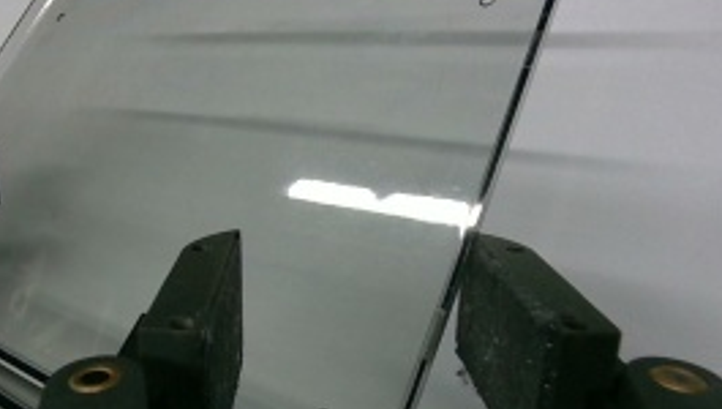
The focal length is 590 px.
Could you estimate how far the spot at pixel (271, 162) is from the camera? No need to be exact.
=> 0.19 metres.
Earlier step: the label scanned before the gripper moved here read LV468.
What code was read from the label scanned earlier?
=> The label scanned earlier read LV468.
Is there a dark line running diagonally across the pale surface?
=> Yes, a dark line runs diagonally across it.
What's the z-distance of pixel (118, 205) from the camera? No need to be exact.
=> 0.21 metres.
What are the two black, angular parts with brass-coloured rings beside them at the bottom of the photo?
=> They are the jaws of the gripper.
Is pixel (521, 369) less than 0.17 metres away from where the picture was taken?
=> Yes.
Give the depth of pixel (581, 279) relative to the camera. No need to be exact.
=> 0.14 metres.
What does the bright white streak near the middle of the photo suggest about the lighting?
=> It looks like the glare of a light reflecting off a shiny surface.
